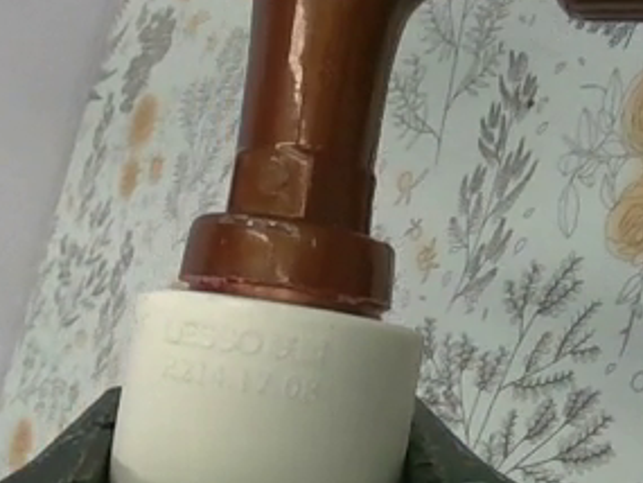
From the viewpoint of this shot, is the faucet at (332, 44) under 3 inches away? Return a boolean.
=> False
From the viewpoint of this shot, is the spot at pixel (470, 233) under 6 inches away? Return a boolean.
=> False
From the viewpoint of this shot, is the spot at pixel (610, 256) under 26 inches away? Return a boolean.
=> True
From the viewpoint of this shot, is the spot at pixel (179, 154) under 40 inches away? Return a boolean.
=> True
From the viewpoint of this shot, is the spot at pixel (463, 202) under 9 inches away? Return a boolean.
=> False
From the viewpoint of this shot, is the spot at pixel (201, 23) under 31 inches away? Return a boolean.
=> True
